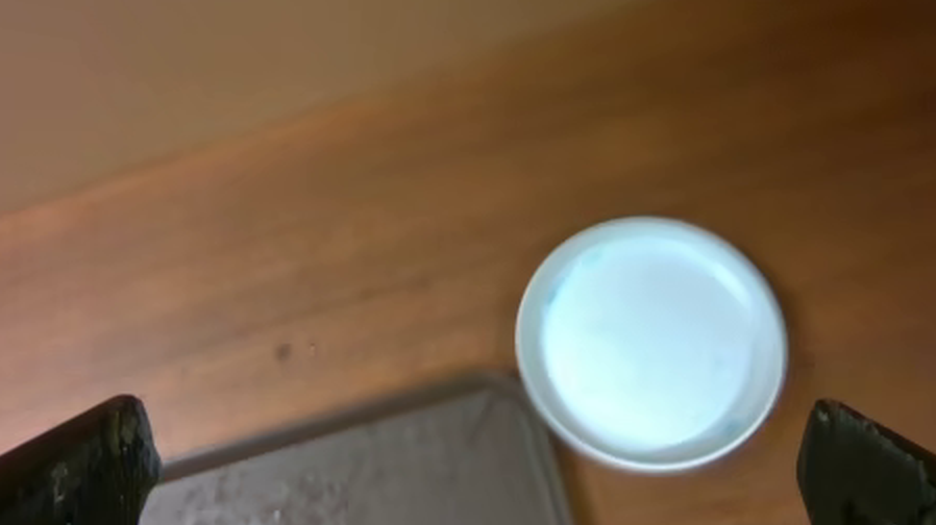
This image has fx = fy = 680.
The round white shallow plate near (651, 334) within 97 cm of the fingers' ends?
Yes.
the depth at the grey tray near (413, 478)?
Depth: 48.5 cm.
Should the hand be moved left or right to match up with the grey tray near (413, 478)?
Going by the photo, left.
Which way in the onboard image, up or down, gets the tool pointing at the grey tray near (413, 478)?
Needs to go down.
